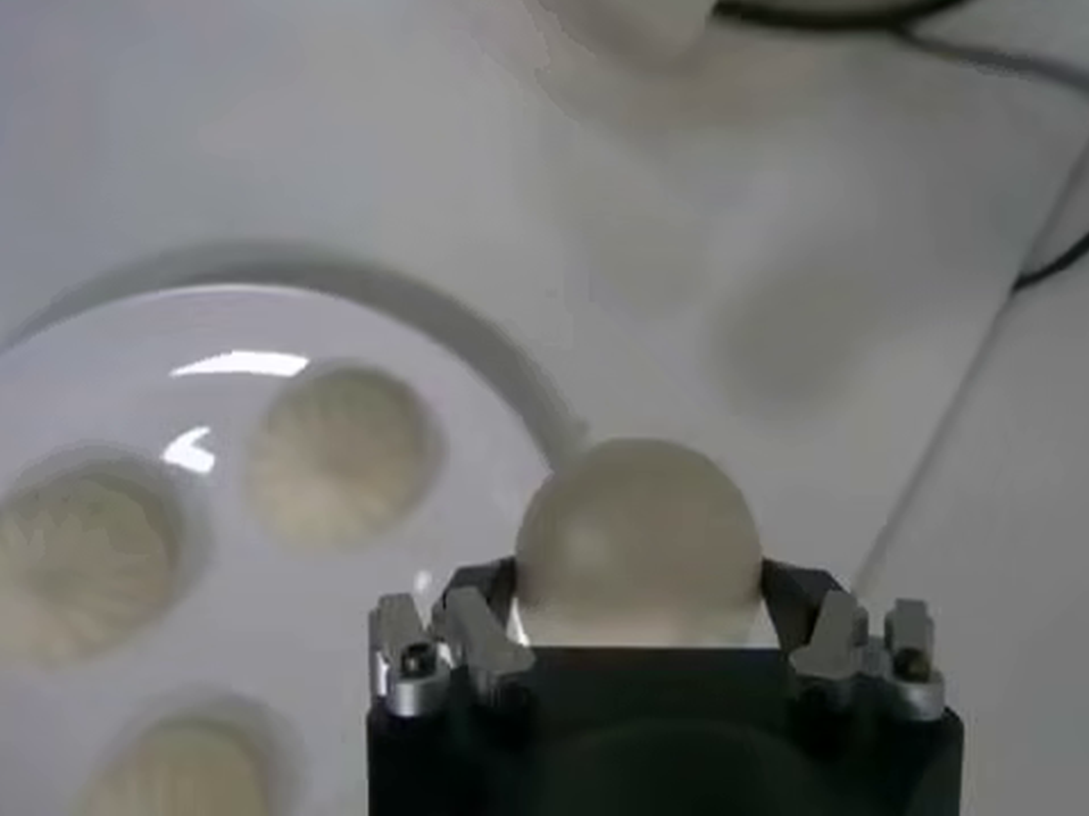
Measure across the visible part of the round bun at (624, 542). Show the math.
Physical span ≈ 7.7 cm
Opposite edges: (517, 542), (760, 542)
Apparent span = 760 − 517 = 243 px
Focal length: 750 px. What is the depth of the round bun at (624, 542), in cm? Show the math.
Distance from the camera = focal length × physical span / apparent span = 750 × 7.7 / 243 = 23.8 cm
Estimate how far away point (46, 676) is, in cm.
36.3
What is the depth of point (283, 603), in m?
0.39
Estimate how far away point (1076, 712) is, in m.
0.54
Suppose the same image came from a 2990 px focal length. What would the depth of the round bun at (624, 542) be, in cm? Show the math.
Distance from the camera = focal length × physical span / apparent span = 2990 × 7.7 / 243 = 94.7 cm
